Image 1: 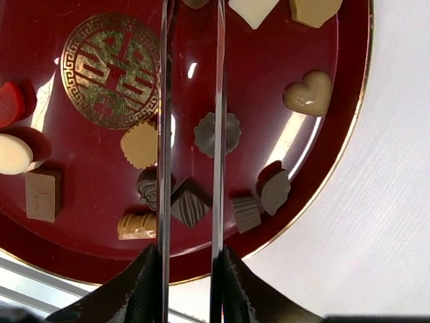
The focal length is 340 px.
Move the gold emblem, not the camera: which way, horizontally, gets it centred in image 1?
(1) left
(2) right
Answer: (2) right
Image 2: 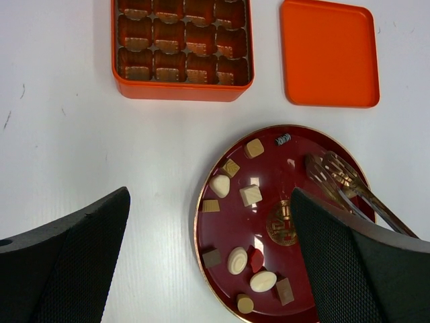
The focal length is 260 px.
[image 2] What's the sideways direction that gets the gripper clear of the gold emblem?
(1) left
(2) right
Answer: (1) left
